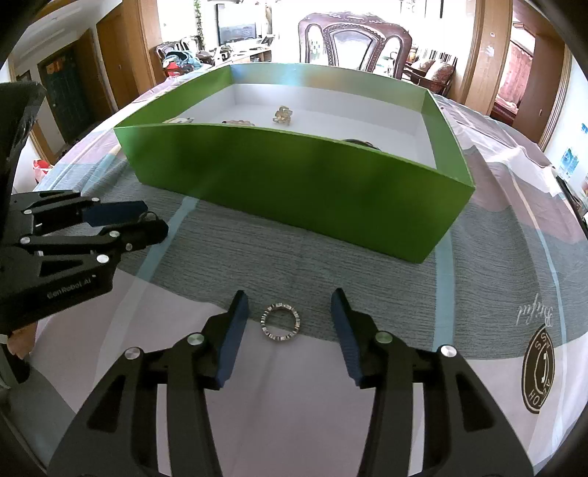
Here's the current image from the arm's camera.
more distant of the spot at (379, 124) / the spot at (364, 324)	the spot at (379, 124)
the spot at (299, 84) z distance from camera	248 millimeters
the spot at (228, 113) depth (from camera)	281 millimeters
